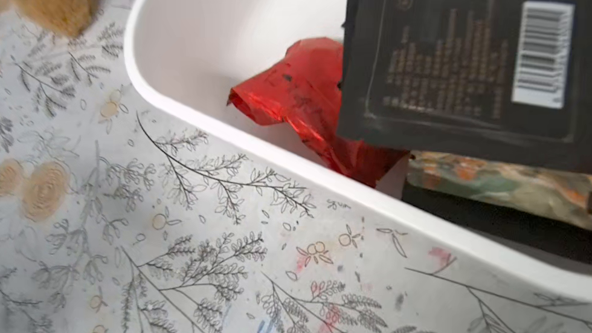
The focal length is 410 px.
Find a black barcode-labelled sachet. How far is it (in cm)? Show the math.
Pixel: (548, 19)
Edge pixels: (537, 106), (549, 1)
Size in the image = sqrt((549 - 537)^2 + (106 - 1)^2) = 106 px
Actual size: about 3.5 cm
Depth = focal length * actual size / size in the image = 410 * 3.5 / 106 = 13.5 cm
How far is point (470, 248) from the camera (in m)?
0.116
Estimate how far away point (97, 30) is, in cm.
30.6
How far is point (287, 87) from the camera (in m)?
0.180
